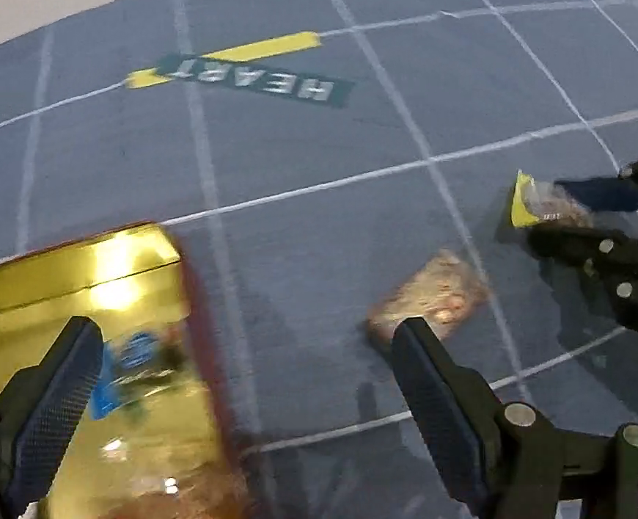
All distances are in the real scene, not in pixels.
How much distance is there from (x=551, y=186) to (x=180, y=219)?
203mm

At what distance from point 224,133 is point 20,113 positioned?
178mm

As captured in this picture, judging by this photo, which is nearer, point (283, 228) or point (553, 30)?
point (283, 228)

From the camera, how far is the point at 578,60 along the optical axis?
288 millimetres

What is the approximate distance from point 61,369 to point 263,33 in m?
0.293

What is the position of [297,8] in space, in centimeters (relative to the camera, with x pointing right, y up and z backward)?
(-1.2, 19.5, -31.4)

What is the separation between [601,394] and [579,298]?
0.175 feet

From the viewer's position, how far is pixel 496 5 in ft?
1.028

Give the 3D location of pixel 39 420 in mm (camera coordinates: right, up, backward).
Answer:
(-50, -32, -68)

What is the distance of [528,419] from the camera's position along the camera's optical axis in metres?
0.078

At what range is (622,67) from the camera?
0.286m

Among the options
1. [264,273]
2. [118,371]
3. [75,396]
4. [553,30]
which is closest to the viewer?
[75,396]

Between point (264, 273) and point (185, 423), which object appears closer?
point (185, 423)

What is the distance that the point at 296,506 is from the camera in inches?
7.19

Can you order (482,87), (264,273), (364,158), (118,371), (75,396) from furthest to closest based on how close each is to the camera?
(482,87) > (364,158) > (264,273) > (118,371) > (75,396)

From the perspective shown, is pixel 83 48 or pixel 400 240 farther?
pixel 83 48

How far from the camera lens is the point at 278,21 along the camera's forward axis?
308mm

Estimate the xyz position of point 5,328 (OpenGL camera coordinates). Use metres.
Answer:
(-0.176, -0.046, -0.212)

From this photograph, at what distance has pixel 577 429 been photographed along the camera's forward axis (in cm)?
18.9

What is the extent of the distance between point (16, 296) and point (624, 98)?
42.9 centimetres

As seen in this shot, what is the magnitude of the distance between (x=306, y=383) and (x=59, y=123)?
0.813 feet

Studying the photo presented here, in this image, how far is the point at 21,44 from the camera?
1.044 ft

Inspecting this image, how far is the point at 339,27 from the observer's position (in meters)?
0.303
